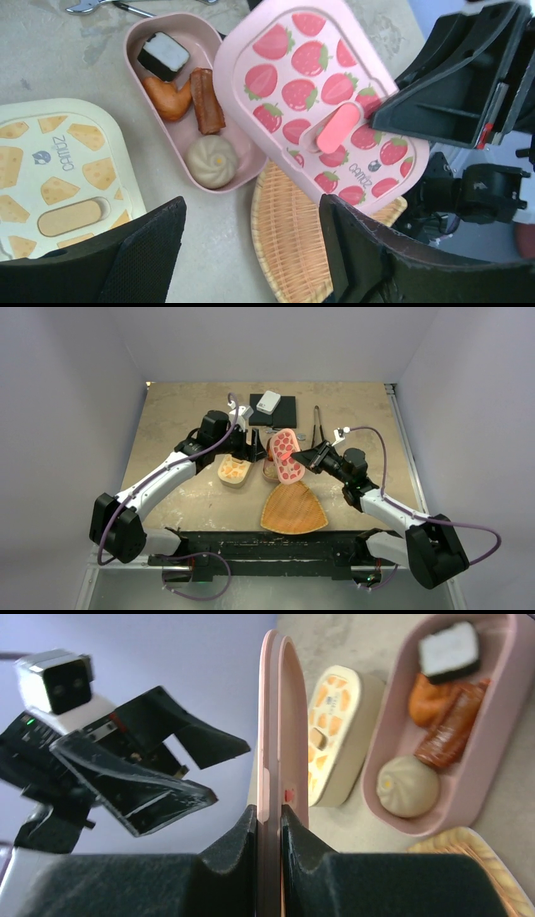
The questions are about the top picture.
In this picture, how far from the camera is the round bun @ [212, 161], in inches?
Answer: Roughly 11.1 in.
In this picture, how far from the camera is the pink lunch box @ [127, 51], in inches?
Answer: Roughly 10.1 in.
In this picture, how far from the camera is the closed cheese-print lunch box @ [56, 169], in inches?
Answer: Roughly 8.1 in.
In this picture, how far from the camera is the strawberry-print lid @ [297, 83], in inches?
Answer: Roughly 7.1 in.
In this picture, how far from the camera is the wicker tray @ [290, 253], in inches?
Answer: Roughly 13.9 in.
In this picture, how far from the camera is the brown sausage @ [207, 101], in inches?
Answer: Roughly 11.7 in.
